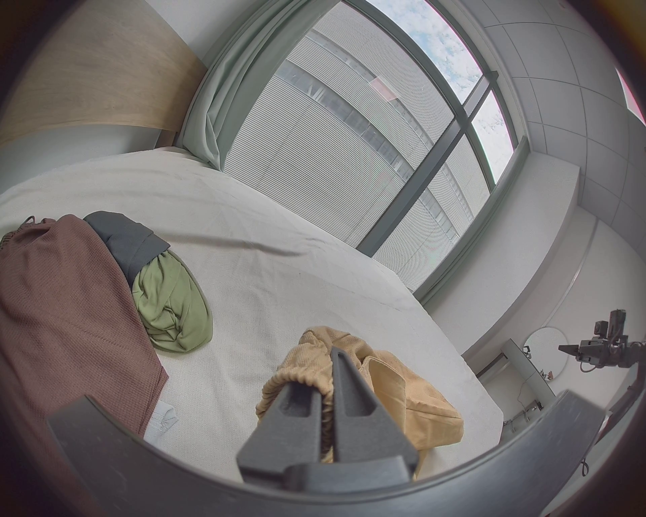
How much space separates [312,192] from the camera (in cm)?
118.5

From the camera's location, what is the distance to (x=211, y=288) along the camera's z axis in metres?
0.27

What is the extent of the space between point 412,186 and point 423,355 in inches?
51.53

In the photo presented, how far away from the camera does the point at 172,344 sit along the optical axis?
0.507 feet

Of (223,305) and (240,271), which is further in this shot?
(240,271)

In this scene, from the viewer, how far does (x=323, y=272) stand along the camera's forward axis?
608mm

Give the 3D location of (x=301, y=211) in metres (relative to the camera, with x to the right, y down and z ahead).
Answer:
(-0.148, -0.343, 1.234)

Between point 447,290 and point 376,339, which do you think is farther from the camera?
point 447,290

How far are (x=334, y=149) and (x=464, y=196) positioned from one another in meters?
1.50

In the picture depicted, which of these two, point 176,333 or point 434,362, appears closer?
point 176,333

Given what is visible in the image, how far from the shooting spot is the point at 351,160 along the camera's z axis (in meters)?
1.14

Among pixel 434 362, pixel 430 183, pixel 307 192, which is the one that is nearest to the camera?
pixel 434 362

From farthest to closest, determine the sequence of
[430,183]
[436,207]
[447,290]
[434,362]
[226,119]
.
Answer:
[447,290]
[436,207]
[430,183]
[226,119]
[434,362]

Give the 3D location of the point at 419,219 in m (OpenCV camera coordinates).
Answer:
(0.898, -0.370, 1.463)

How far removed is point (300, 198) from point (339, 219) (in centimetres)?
36.4

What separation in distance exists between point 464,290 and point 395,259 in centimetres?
93.4

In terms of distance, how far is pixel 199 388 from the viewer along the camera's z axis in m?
0.14

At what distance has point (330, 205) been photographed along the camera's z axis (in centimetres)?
127.9

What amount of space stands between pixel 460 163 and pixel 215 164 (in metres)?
2.03

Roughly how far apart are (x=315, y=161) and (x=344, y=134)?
0.28 meters

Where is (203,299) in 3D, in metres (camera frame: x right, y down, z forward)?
(-0.170, 0.058, 0.219)

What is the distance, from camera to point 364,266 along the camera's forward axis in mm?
1064

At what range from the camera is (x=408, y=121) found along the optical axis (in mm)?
1066
